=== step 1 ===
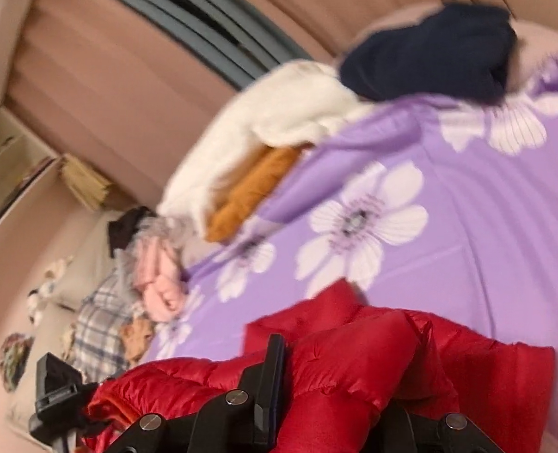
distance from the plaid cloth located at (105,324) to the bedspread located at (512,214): 1212 mm
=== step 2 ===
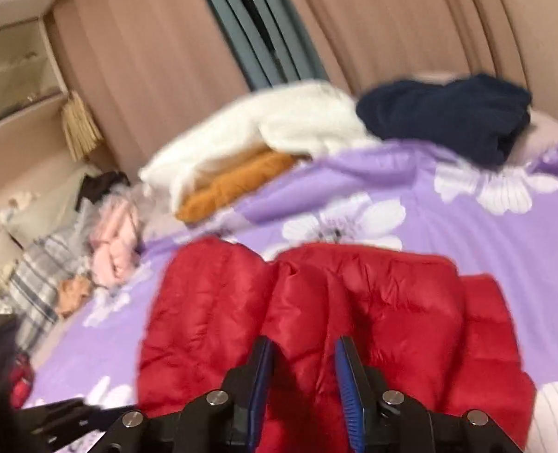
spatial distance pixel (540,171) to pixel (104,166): 1865 mm
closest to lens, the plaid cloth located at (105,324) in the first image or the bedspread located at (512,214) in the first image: the bedspread
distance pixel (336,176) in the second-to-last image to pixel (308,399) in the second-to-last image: 390 mm
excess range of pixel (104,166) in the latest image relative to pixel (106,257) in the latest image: 795 mm
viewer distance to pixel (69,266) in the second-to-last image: 1194 mm
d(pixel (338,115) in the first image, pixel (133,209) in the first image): 1290 mm
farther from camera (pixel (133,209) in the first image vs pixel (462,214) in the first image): pixel (133,209) in the first image
